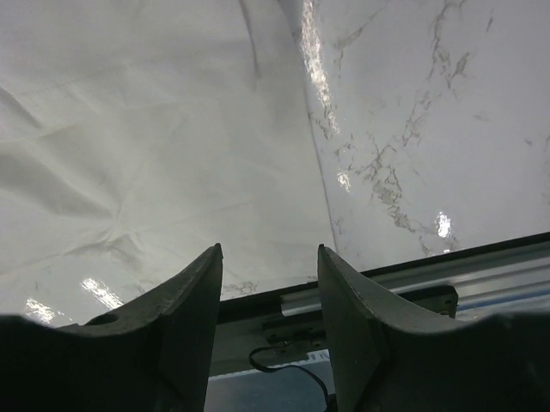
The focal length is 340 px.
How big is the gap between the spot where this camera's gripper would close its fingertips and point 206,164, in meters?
0.09

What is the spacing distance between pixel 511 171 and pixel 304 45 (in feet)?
0.58

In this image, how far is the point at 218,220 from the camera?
0.25m

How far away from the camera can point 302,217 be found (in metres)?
0.26

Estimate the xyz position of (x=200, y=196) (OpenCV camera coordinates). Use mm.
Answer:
(-51, -7, 236)

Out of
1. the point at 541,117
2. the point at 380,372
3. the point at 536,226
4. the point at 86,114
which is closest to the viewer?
the point at 380,372

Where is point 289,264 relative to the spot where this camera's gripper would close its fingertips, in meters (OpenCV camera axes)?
(0.016, 0.030, 0.144)

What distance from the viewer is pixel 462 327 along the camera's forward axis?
4.1 cm

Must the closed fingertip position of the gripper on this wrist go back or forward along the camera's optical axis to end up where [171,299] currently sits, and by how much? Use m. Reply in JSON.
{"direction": "back", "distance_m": 0.061}

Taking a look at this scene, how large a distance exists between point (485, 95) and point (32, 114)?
0.26 meters

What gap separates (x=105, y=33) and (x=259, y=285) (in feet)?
0.75

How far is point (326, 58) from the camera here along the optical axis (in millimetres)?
178

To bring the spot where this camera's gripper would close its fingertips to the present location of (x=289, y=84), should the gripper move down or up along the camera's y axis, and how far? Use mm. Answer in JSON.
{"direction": "up", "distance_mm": 89}

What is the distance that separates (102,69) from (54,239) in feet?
0.48

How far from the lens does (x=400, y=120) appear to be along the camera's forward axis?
205 millimetres

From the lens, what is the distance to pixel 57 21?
158 millimetres

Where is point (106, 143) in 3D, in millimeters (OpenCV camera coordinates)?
(-101, -38, 202)

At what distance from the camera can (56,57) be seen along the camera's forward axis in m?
0.17

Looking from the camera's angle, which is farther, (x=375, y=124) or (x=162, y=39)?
(x=375, y=124)

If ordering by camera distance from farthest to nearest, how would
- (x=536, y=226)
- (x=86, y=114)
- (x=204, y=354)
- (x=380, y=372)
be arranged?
(x=536, y=226), (x=86, y=114), (x=204, y=354), (x=380, y=372)

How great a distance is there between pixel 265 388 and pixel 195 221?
33.7 cm

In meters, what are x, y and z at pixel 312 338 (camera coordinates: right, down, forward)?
(0.043, 0.147, 0.373)

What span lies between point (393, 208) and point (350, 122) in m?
0.09

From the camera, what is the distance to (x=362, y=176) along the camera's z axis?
23.2cm

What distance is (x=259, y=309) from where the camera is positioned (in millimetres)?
344

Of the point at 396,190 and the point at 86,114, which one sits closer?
the point at 86,114

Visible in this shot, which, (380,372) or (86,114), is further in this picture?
(86,114)
